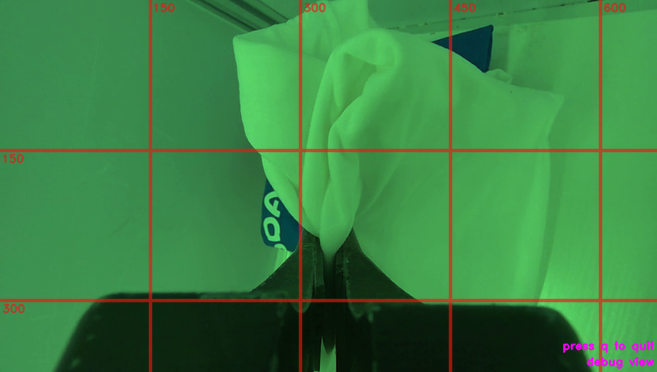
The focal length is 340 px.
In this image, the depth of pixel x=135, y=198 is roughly 36.7 centimeters.
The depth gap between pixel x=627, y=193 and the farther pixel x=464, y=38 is 4.9 centimeters.
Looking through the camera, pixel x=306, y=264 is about 9.4 centimeters away.
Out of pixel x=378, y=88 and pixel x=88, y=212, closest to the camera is pixel x=378, y=88.
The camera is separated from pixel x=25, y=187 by 29.6 centimeters.
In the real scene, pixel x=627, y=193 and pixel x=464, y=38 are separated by 17.6 centimeters, point to point.
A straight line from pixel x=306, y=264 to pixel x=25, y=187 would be 33.7 centimeters long.
